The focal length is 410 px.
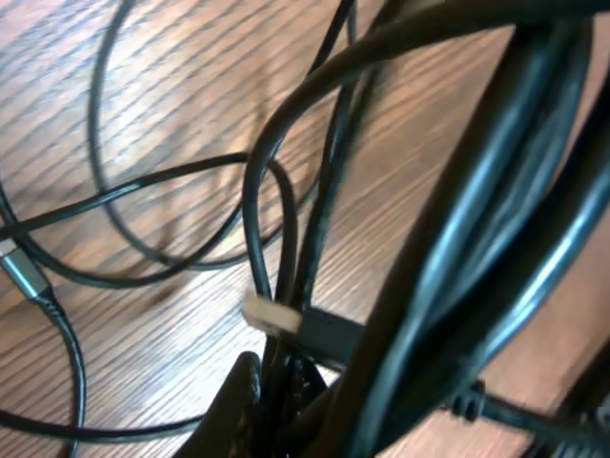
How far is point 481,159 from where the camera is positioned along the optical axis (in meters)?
0.06

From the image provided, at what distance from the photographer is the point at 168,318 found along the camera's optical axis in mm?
205

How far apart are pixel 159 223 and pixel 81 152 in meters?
0.05

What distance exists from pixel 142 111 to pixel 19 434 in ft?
0.51

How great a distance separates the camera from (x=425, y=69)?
0.27 meters

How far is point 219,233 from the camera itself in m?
0.21

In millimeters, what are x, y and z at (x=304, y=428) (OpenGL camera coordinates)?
(0, -33, -69)

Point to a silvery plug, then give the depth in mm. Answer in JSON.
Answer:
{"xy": [22, 270], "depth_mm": 170}

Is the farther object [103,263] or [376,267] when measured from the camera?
[376,267]

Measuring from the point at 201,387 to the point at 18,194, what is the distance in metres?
0.13

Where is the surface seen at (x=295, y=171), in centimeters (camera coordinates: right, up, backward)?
(-0.6, 3.2, -23.0)

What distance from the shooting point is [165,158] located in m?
0.20

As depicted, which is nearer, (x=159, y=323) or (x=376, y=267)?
(x=159, y=323)

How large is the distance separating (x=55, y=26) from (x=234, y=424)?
180mm

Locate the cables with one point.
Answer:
[295, 229]

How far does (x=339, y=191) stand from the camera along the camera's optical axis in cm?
24.7

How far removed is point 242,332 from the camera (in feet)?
0.74

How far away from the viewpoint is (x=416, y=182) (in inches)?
10.81

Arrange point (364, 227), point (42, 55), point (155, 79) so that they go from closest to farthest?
point (42, 55) < point (155, 79) < point (364, 227)
